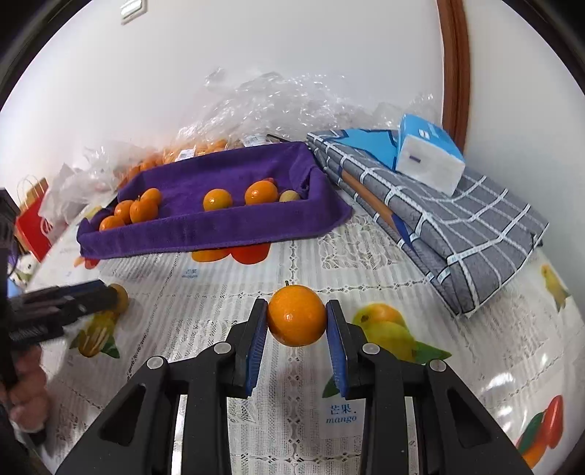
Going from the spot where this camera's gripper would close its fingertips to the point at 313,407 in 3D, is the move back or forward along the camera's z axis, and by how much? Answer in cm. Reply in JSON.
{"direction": "back", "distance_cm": 2.6}

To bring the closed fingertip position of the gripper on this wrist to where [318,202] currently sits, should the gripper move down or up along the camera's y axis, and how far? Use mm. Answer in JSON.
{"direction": "up", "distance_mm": 78}

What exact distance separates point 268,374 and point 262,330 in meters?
0.04

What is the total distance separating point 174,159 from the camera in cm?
42.6

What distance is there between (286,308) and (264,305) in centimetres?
1.5

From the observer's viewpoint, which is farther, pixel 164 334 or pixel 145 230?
pixel 145 230

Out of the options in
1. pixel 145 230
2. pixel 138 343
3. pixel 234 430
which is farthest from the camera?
pixel 145 230

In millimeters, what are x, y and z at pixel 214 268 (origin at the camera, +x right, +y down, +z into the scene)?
(-76, 18, 198)

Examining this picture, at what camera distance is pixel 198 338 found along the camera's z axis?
0.472 ft

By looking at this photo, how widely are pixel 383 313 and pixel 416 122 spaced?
0.28 m

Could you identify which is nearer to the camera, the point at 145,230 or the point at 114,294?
the point at 114,294

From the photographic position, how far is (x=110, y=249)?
0.21 metres

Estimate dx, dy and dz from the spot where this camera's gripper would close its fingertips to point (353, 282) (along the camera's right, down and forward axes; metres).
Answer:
(0.044, -0.010, 0.044)

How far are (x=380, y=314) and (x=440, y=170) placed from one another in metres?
0.20

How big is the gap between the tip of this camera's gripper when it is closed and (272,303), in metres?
0.02

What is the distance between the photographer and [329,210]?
21.7 centimetres

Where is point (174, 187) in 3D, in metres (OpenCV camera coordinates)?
(-0.212, -0.106, 0.340)

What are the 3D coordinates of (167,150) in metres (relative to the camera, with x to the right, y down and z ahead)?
(-0.312, -0.237, 0.442)

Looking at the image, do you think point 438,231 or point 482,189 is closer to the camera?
point 438,231

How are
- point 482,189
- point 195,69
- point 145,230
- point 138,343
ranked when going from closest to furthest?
point 138,343, point 145,230, point 482,189, point 195,69

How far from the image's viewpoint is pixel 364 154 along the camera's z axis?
27.9cm

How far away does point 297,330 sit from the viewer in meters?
0.10

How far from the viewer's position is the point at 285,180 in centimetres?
29.3

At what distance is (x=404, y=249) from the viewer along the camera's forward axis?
0.19 m

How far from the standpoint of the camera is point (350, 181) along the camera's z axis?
0.813 feet

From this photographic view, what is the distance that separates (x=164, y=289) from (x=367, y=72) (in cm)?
56.8

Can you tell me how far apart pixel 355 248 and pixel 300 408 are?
143 millimetres
